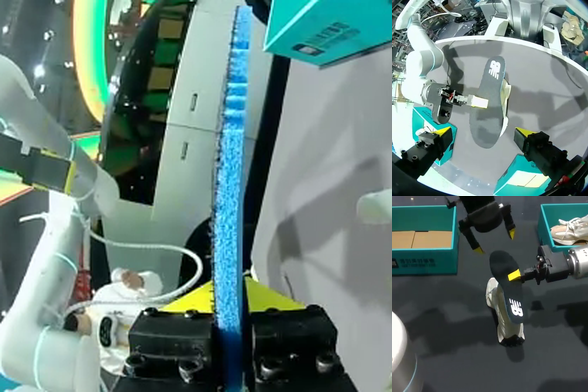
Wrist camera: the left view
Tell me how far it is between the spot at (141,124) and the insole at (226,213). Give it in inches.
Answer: 104.4
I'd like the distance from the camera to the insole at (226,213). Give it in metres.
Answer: 0.085
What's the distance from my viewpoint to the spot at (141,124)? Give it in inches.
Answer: 102.7
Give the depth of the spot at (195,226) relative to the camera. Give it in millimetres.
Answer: 2795
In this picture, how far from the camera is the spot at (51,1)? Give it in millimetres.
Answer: 4487
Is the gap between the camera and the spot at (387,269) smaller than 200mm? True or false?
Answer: False
